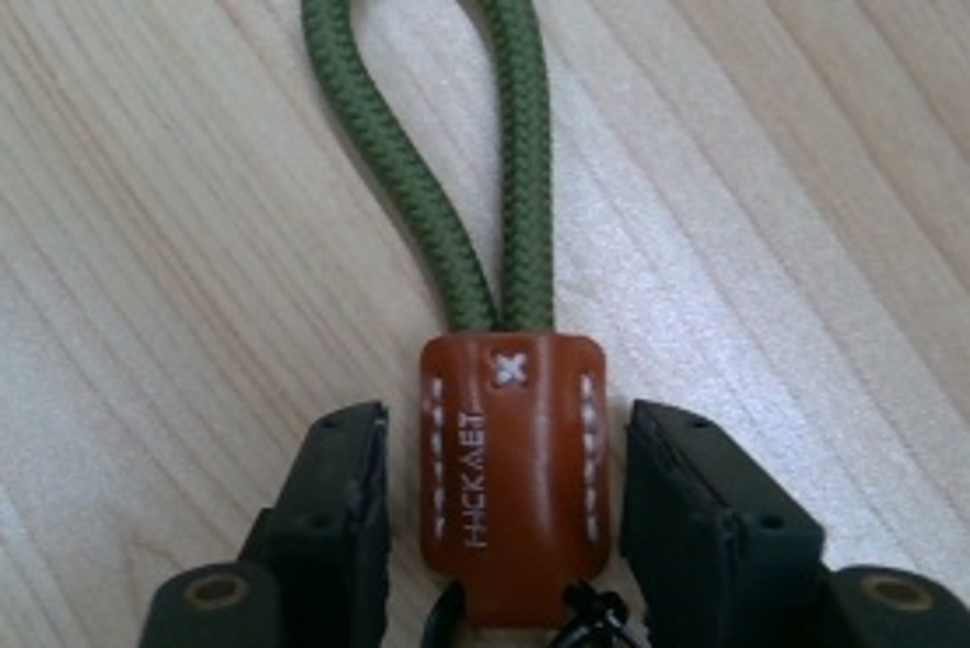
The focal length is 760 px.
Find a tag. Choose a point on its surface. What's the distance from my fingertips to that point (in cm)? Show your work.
Where the fingertips would meet: pixel (503, 464), depth ~ 11.2 cm
Tag: pixel (513, 425), depth ~ 9.9 cm
Ahead = object depth - fingertip depth = 9.9 - 11.2 = -1.3 cm
Right of the fingertips ~ 0.0 cm
Down from the fingertips ~ -0.6 cm
Straight-line distance = sqrt(ahead**2 + right**2 + down**2) = sqrt((-1.3)**2 + 0.0**2 + (-0.6)**2) = 1.4 cm
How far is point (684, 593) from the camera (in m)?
0.078
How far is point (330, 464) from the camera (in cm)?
8.0
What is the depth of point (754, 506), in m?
0.071
